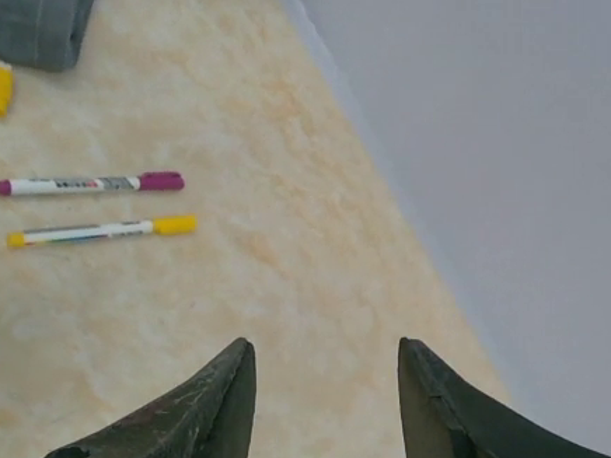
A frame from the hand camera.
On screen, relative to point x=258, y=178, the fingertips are lower.
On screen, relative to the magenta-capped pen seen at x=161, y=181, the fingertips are lower.
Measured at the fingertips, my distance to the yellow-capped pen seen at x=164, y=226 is 310 mm.
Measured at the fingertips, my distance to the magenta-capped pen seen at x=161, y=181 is 334 mm.
